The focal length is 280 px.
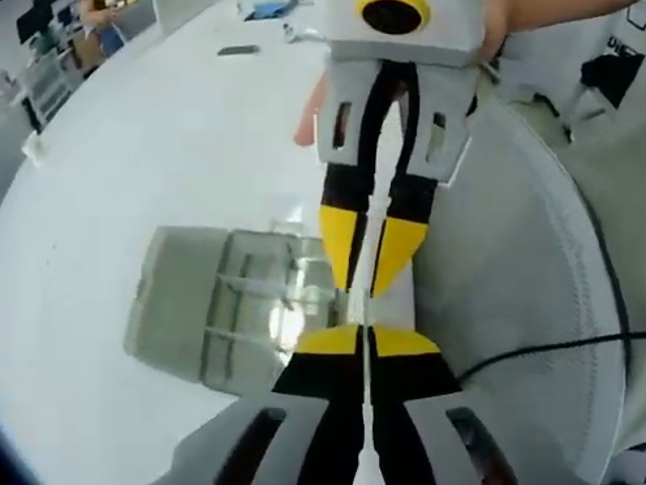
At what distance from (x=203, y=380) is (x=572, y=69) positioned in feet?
8.024

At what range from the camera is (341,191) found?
13.9 centimetres

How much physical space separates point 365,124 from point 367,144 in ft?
0.035

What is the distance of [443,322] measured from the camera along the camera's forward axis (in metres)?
0.272

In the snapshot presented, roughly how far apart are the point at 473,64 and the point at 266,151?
334mm

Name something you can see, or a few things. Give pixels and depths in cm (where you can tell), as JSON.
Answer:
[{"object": "thin clear divider", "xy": [365, 316]}, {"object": "round white table", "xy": [128, 163], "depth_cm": 39.8}, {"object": "black cable", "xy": [584, 339]}, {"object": "clear plastic guide fixture", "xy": [180, 307]}]

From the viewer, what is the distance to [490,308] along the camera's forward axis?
22.6cm

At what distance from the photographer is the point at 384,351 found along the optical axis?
0.284ft

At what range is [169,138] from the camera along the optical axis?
41.7cm

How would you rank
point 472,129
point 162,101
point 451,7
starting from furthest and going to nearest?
point 162,101 → point 472,129 → point 451,7

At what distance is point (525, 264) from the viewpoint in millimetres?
197

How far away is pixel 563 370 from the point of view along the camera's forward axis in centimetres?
13.4

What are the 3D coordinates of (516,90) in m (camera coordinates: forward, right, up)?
(1.720, 1.689, 1.309)

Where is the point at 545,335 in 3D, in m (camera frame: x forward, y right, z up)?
(0.163, 0.175, -0.085)

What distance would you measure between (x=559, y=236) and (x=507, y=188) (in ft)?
0.234

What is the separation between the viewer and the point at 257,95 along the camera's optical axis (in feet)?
1.505

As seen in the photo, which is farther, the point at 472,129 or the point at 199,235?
the point at 199,235

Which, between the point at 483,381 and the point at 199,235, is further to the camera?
the point at 199,235
